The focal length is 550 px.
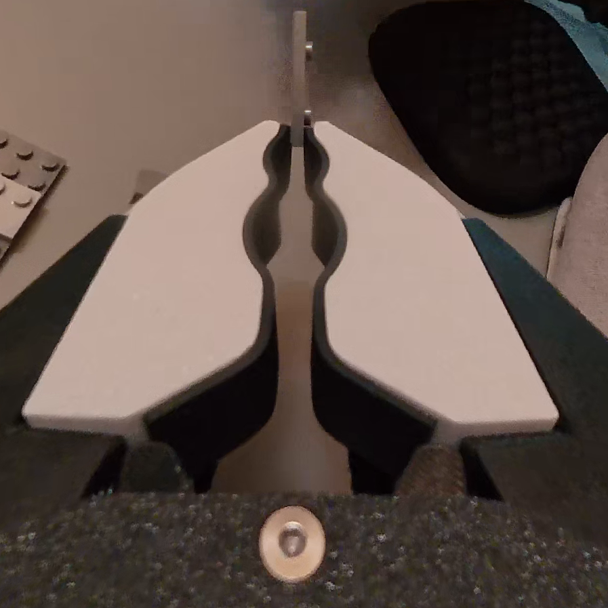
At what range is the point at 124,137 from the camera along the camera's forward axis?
7.23 inches

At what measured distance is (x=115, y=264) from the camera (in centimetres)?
8.5

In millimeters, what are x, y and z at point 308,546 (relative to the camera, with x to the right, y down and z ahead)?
(0, 21, 58)

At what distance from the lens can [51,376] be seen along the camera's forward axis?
0.07m

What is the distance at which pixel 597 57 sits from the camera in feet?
1.22

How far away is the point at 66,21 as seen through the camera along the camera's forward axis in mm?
185

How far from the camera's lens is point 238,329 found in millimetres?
77

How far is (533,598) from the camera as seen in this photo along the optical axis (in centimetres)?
5.4

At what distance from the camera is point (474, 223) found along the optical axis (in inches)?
3.71

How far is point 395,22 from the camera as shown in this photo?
25.7 centimetres
